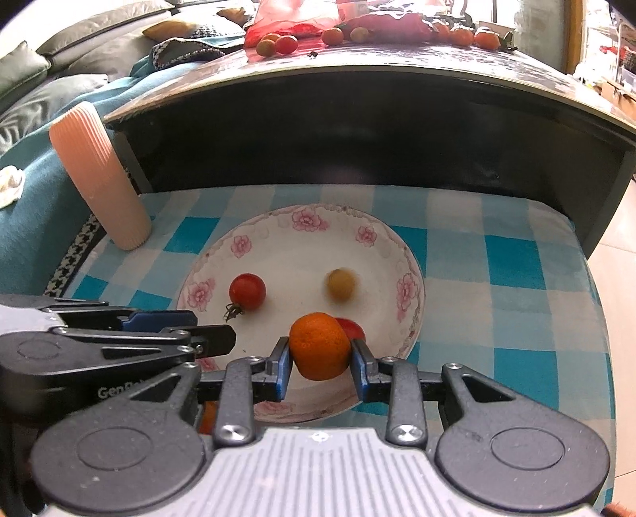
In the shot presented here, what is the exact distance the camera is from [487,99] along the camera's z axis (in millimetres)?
185

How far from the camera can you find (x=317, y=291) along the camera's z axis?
232 millimetres

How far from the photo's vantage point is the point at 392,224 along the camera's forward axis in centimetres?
27.2

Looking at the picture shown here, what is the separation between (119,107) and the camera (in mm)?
323

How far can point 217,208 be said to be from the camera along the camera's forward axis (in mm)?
334

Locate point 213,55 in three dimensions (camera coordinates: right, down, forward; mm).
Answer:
(-249, -517, 516)

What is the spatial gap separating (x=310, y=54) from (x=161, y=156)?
23.1 cm

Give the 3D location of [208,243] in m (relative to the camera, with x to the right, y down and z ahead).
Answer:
(-0.120, -0.035, 0.300)

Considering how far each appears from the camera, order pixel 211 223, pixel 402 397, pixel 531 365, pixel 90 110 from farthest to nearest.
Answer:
1. pixel 211 223
2. pixel 90 110
3. pixel 531 365
4. pixel 402 397

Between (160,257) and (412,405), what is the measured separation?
313mm

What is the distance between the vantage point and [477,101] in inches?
7.52

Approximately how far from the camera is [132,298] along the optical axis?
267mm

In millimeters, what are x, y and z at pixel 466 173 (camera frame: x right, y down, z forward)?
(145, -103, 256)

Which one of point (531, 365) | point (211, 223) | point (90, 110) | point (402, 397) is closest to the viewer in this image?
point (402, 397)

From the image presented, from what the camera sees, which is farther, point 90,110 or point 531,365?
point 90,110

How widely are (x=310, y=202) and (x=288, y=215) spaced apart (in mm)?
55

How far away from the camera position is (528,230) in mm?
236

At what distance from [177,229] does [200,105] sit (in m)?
0.150

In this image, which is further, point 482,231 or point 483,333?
point 482,231

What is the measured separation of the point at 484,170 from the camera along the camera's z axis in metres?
0.247

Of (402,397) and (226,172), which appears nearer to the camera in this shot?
(402,397)

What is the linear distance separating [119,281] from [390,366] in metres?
0.317

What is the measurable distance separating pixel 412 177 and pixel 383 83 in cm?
10.5
